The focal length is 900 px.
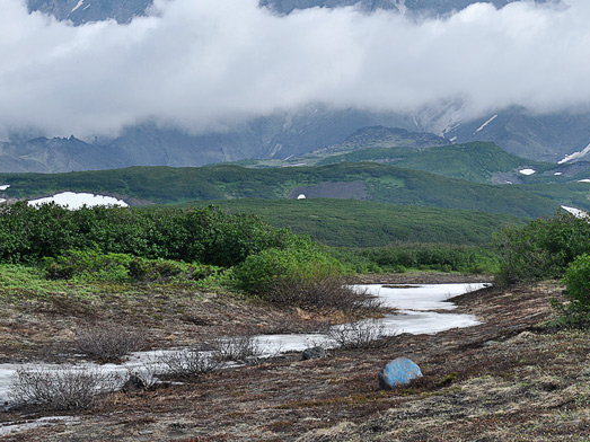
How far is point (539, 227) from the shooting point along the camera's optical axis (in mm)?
58120

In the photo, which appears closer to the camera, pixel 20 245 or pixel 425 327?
pixel 425 327

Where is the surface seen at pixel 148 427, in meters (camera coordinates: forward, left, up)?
(15.47, 2.53, -3.55)

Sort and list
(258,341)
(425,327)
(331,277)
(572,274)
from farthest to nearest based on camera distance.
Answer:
(331,277) → (425,327) → (258,341) → (572,274)

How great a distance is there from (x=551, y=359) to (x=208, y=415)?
22.7ft

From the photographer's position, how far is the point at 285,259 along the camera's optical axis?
42.7 m

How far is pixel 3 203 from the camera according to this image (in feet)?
183

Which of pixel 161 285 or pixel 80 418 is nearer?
pixel 80 418

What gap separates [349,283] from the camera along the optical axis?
46575mm

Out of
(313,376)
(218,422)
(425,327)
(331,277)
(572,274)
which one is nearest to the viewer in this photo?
(218,422)

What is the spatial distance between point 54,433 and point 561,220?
157 ft

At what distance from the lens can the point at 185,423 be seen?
15757 millimetres

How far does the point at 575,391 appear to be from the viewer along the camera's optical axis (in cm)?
1481

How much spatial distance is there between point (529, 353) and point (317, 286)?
2362 cm

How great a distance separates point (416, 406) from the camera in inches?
604

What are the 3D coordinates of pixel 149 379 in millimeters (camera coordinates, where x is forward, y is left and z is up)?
(22114, 3593, -3898)

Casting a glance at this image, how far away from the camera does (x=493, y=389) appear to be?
629 inches

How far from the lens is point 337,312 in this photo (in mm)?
42258

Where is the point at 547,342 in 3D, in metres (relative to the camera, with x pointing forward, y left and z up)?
(21.53, -5.74, -2.77)

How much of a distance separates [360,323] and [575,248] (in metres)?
18.7

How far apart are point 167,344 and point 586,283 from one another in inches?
519

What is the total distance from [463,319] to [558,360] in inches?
921

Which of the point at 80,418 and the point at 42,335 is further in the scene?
the point at 42,335
